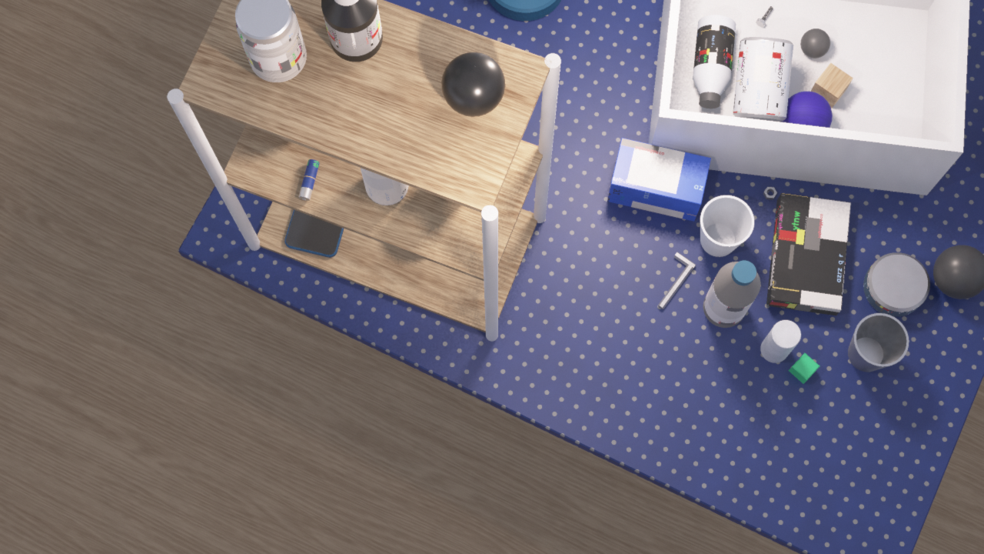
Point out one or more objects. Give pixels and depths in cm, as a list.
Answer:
- cup (725, 225): 206.8 cm

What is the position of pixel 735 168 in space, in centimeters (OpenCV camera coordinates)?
(34.6, -15.3, 208.0)

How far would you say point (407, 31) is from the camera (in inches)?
62.15

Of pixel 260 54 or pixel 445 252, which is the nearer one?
pixel 260 54

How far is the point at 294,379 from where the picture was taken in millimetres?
2870

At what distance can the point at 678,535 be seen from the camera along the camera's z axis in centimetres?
278.2

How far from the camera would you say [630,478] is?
2.813m

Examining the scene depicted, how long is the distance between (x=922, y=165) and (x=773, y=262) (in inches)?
9.34

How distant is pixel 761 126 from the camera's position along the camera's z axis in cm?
193.1

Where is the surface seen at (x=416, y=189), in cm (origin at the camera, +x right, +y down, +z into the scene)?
(-9.3, -10.7, 180.4)

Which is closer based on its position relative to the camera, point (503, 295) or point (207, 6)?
point (503, 295)

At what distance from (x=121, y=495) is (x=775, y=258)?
56.02 inches

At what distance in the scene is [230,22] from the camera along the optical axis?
158.3cm

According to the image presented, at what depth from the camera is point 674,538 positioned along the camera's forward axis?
9.124ft

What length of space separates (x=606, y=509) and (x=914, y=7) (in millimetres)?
1131

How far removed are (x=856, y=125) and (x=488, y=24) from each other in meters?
0.554

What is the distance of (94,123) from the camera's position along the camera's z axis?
3021 mm
